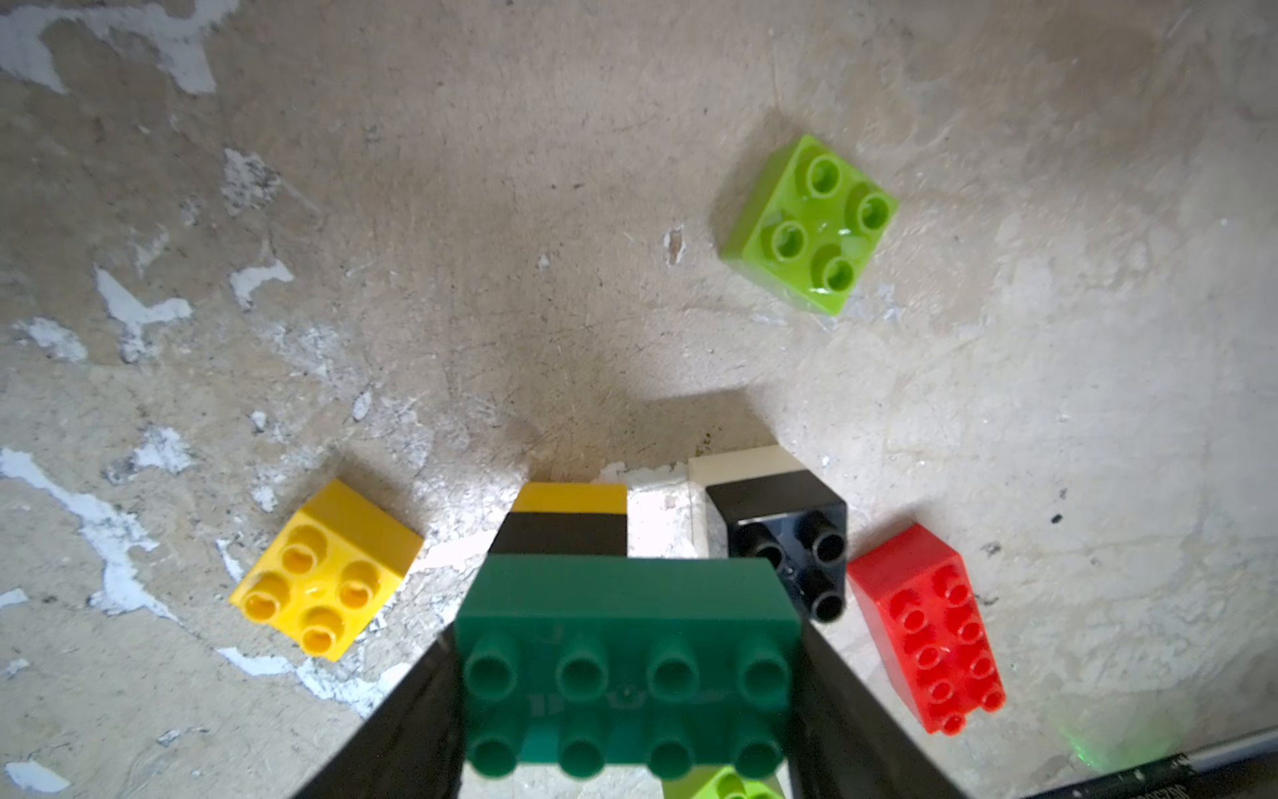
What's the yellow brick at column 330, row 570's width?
3.1cm
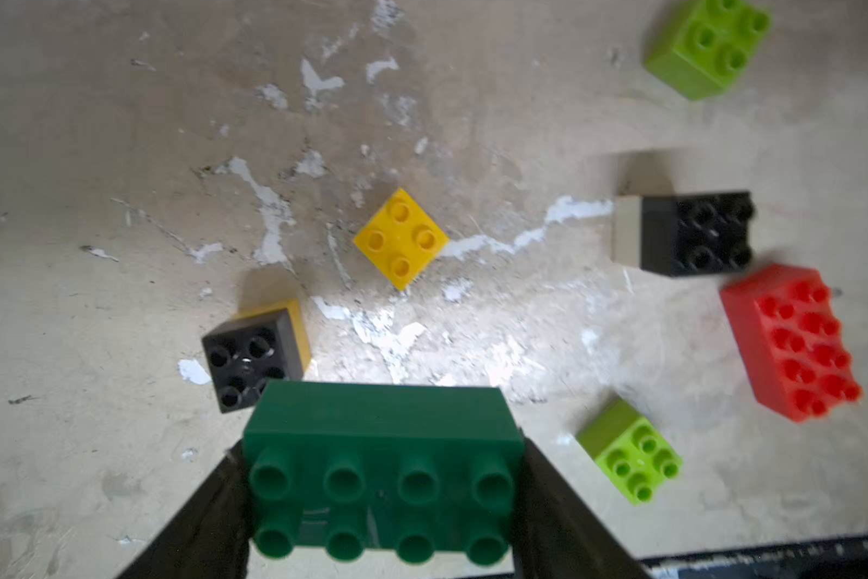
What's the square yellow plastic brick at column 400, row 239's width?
3.1cm
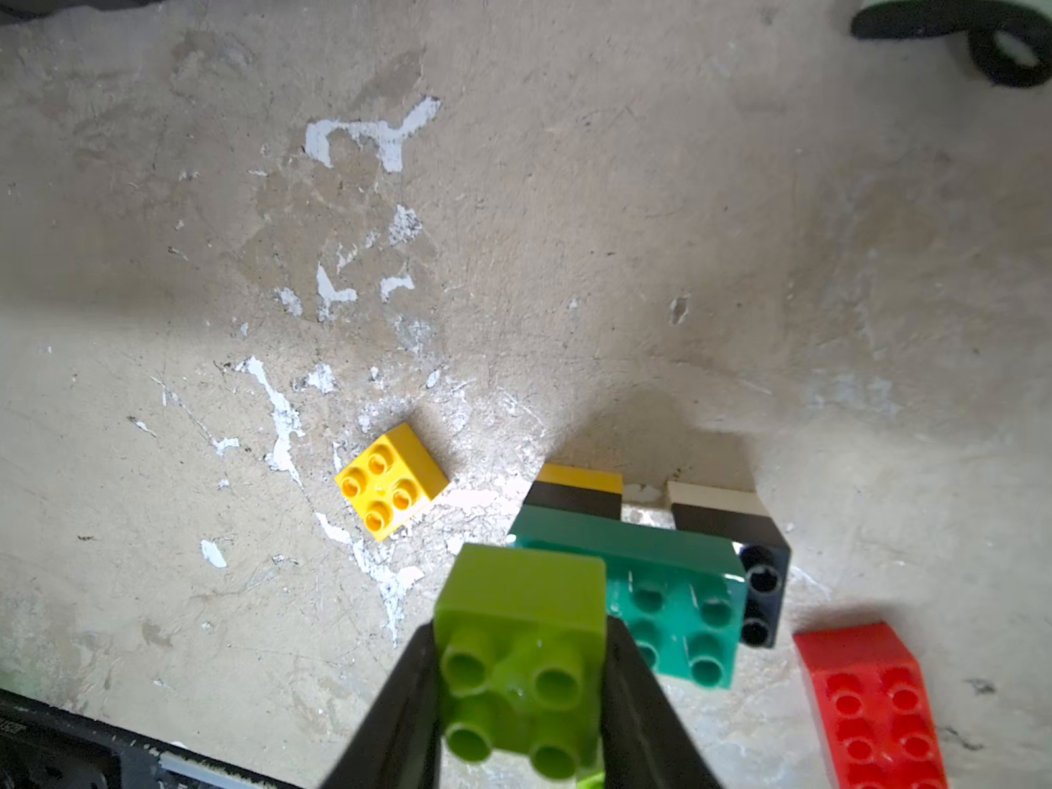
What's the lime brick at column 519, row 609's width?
3.0cm
